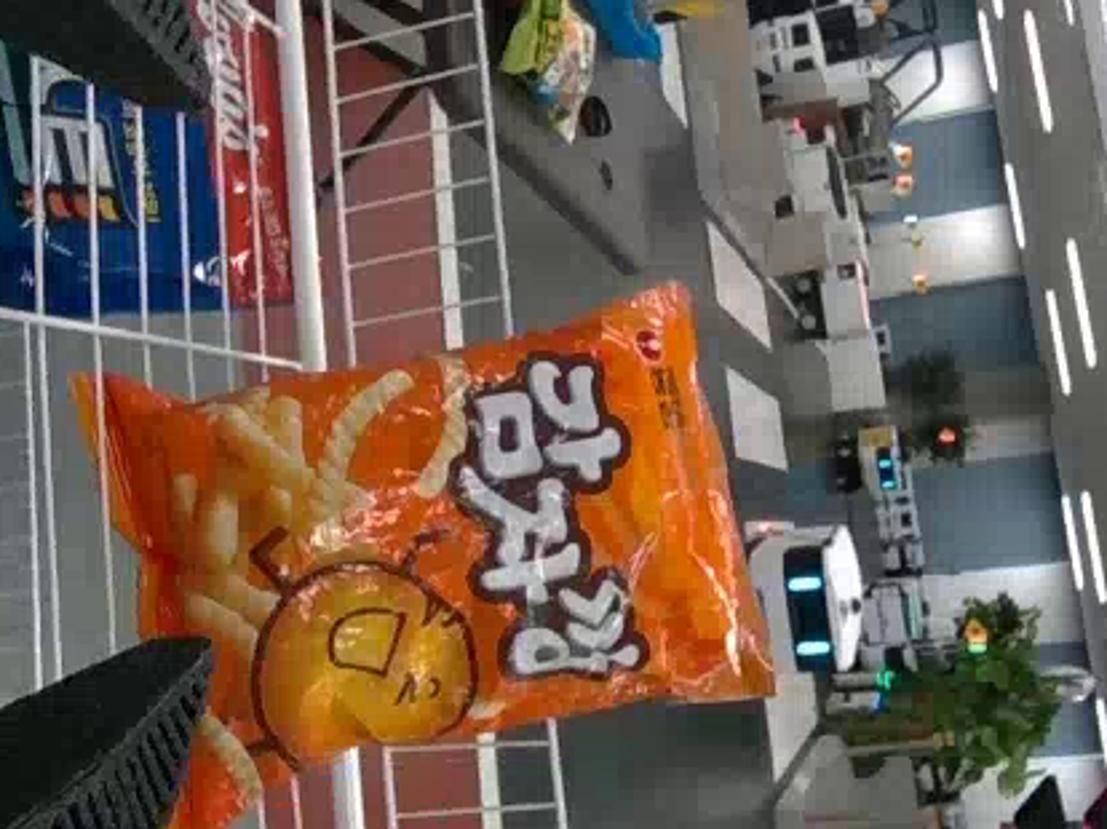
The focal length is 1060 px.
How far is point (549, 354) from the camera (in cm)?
39.3
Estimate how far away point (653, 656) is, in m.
0.397
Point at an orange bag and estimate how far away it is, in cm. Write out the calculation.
Pixel: (445, 560)
Opposite edges: (140, 620), (733, 515)
Apparent size = √((733 − 140)² + (620 − 515)²) = 602 px
Actual size ≈ 21.6 cm
Depth = focal length × actual size / apparent size = 1060 × 21.6 / 602 = 38.0 cm
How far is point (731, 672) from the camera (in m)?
0.412
